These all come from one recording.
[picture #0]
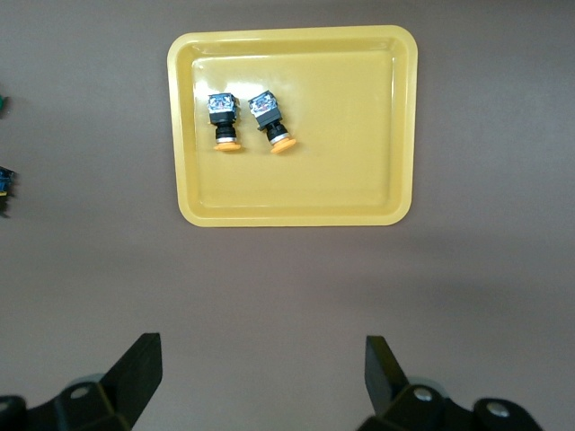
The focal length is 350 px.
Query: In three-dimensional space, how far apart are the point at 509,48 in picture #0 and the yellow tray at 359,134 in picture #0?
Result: About 229 millimeters, straight-line.
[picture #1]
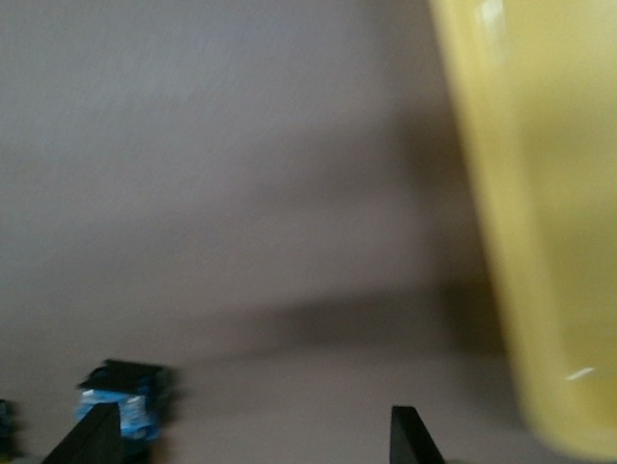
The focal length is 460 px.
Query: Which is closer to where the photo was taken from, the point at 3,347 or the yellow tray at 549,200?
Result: The yellow tray at 549,200 is nearer.
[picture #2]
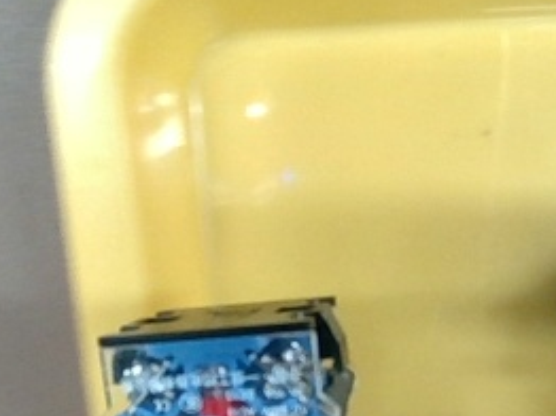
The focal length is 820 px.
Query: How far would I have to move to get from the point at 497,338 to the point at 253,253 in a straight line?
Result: Somewhere around 64 millimeters.
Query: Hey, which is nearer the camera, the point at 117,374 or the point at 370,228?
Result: The closer one is the point at 117,374.
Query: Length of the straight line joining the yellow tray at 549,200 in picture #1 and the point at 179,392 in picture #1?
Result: ~205 millimeters
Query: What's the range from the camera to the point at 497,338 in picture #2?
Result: Roughly 200 millimeters.
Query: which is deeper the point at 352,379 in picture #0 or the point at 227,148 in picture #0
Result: The point at 352,379 in picture #0 lies farther out.
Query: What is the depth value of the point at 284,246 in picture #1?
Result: Somewhere near 217 millimeters.
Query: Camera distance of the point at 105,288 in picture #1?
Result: Around 229 millimeters.
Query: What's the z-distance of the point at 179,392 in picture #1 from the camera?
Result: Depth: 243 millimeters.
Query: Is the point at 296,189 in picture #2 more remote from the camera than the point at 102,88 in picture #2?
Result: yep
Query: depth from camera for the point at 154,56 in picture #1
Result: It's about 199 millimeters away.
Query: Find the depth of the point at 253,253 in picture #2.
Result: I'd estimate 199 millimeters.
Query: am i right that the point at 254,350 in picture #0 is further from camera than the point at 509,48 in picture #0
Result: yep
